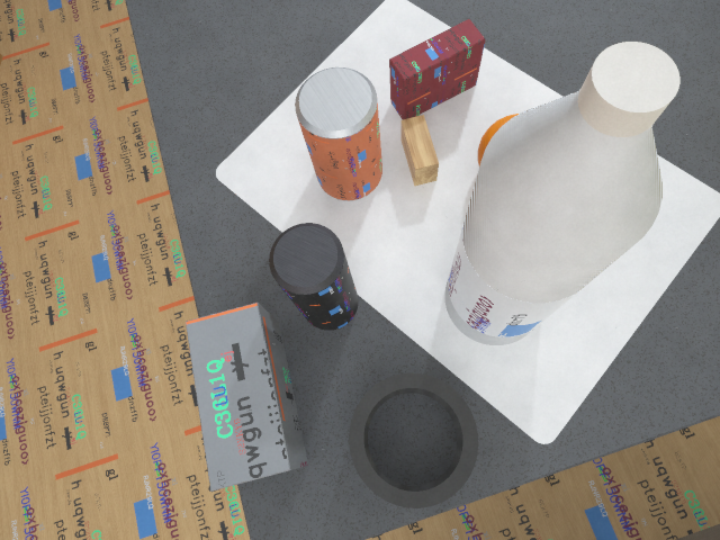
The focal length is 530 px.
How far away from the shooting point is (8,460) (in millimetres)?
1291

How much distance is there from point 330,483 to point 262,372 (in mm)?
121

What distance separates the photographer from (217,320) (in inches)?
16.46

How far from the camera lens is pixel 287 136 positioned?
0.55 m

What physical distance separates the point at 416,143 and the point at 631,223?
286mm

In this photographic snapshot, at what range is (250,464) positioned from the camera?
15.09 inches

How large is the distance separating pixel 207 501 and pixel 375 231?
98.7 cm

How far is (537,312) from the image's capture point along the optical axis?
13.65 inches

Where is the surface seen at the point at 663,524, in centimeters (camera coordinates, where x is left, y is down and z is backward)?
(-65.3, 54.9, -114.2)

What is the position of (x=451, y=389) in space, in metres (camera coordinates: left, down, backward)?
(-0.072, 0.094, -0.416)

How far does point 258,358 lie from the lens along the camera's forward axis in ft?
1.33

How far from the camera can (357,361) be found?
47.6cm

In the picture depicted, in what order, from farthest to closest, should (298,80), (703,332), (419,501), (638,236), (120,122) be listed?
(120,122) > (298,80) > (703,332) > (419,501) > (638,236)

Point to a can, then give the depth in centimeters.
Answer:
[315, 275], 36.2 centimeters

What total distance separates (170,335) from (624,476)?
1.12m

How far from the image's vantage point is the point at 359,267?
503 mm

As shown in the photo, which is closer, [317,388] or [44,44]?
[317,388]

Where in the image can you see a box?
[435,70]
